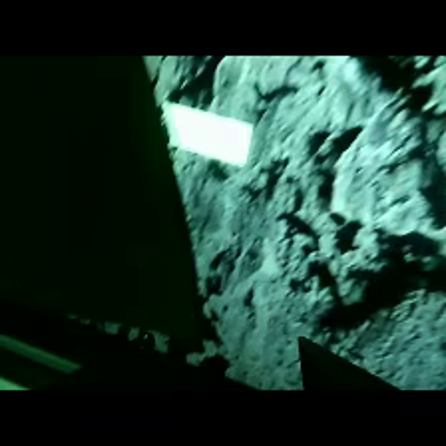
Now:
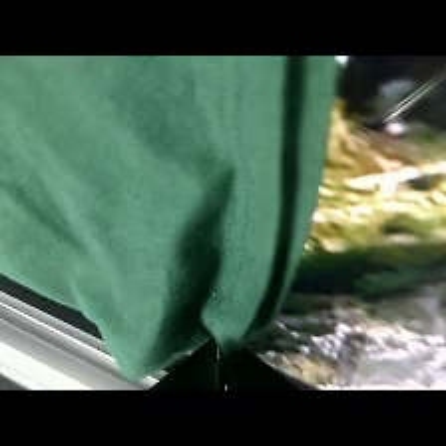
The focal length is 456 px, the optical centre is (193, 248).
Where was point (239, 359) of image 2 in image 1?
on the gripper
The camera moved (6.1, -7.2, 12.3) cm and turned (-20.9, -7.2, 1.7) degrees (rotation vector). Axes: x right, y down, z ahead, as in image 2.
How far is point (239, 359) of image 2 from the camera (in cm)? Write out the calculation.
Match in image 1: it moves with the camera, so can't triangulate
Depth by eye ~ 16.1 cm
